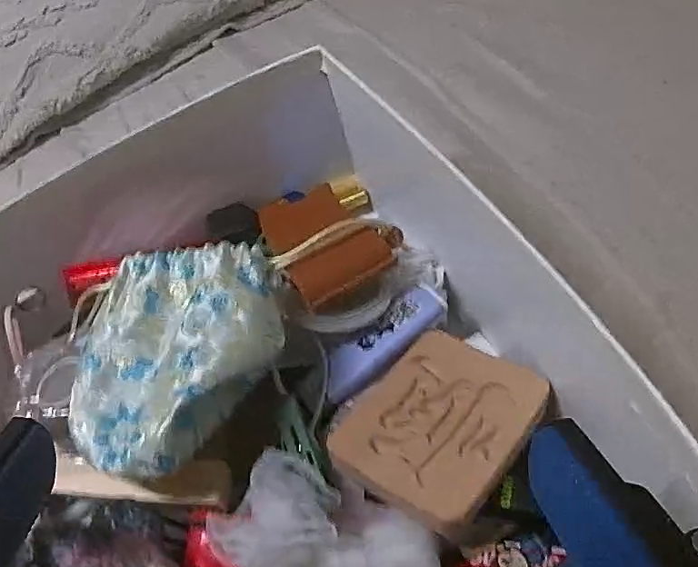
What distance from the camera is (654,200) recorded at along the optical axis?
0.319 m

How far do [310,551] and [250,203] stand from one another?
0.220 metres

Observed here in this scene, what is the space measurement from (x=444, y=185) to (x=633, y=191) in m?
0.181

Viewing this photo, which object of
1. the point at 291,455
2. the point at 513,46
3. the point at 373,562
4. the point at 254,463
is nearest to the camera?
the point at 373,562

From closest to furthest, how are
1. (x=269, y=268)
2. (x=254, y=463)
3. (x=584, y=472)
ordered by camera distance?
(x=584, y=472) < (x=254, y=463) < (x=269, y=268)

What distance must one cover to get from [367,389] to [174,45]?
46.5cm

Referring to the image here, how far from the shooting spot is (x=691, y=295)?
27.7 centimetres

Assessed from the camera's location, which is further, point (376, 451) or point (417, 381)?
point (417, 381)

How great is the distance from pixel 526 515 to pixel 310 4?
551 millimetres

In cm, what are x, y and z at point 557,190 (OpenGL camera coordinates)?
(13.6, 5.9, -34.2)

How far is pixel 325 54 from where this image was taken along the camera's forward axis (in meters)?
0.278

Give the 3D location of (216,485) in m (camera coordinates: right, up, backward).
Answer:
(-0.050, -0.080, -0.205)

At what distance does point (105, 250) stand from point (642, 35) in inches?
18.30

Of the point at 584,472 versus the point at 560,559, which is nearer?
the point at 584,472

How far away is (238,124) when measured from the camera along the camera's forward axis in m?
0.298

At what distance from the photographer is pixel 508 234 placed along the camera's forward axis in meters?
0.190

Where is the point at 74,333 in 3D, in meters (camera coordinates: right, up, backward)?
(-0.136, -0.026, -0.255)

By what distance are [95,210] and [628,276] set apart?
0.306 meters

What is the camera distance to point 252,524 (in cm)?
17.9

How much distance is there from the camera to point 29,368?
23.7cm

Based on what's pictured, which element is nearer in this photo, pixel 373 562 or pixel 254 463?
pixel 373 562

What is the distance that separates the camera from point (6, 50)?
1.598ft

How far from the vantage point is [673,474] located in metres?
0.141
